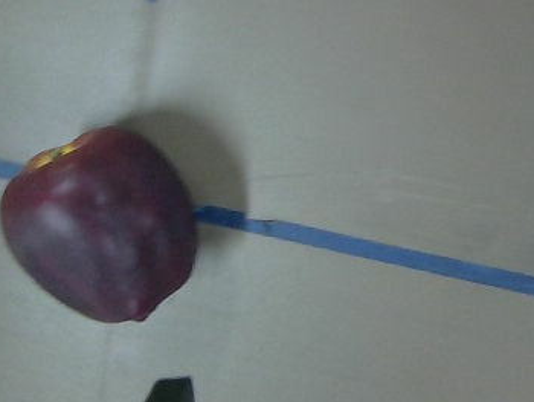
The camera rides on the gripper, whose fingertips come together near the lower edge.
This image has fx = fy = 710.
[INFO] the apple up/down offset (gripper frame): up: 0.4 inches
[INFO] the apple forward offset from the fingertips along the gripper's pointing direction: 5.4 inches
[INFO] the apple left-right offset from the gripper axis: left: 4.7 inches
